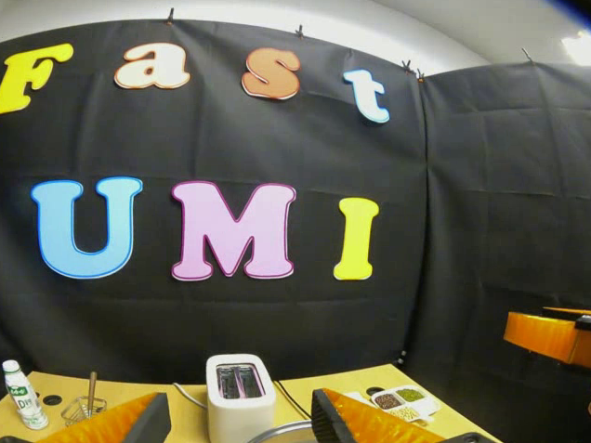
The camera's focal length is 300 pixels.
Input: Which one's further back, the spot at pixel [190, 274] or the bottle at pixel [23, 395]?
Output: The spot at pixel [190, 274].
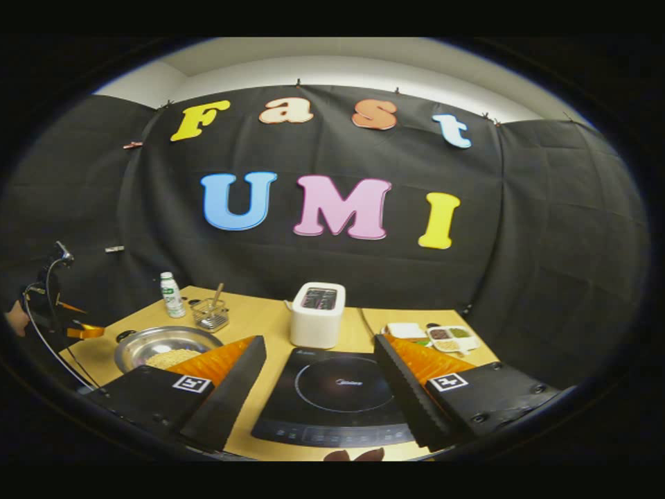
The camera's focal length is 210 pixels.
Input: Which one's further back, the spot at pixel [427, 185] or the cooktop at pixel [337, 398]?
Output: The spot at pixel [427, 185].
